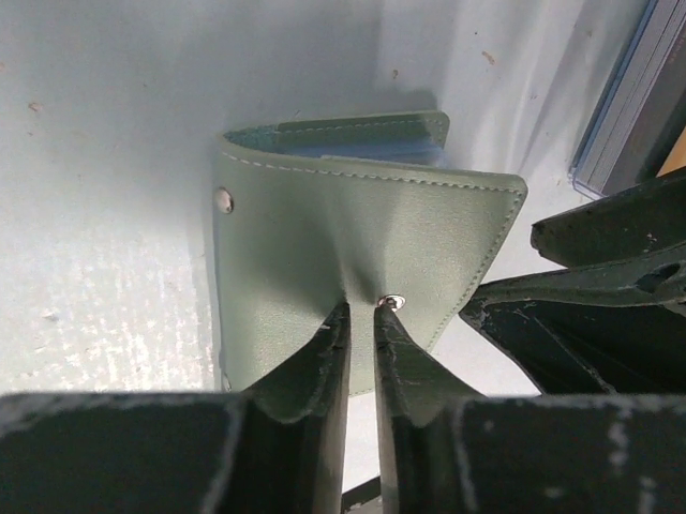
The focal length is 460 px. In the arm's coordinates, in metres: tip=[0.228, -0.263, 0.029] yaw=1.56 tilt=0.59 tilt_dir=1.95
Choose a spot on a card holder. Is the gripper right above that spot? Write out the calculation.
Card holder: at (338, 225)
Going straight down, the gripper lands at: (329, 279)
Offset right in the image ≈ -0.006 m
Offset up in the image ≈ 0.038 m
Image right, in the arm's axes = (cos(yaw), sin(yaw)) = (cos(1.56), sin(1.56)) = (0.011, 1.000)
Image up, in the arm's axes = (-sin(yaw), cos(yaw)) = (-1.000, 0.011)
Move = offset right · image right + offset up · image up = -0.006 · (0.011, 1.000) + 0.038 · (-1.000, 0.011) = (-0.038, -0.006) m
New position = tip + move = (0.228, -0.263) + (-0.038, -0.006) = (0.190, -0.269) m
Length of the move = √((-0.038)² + (-0.006)²) = 0.038 m
Lined up (within 0.02 m)? 0.038 ≥ 0.02, so no
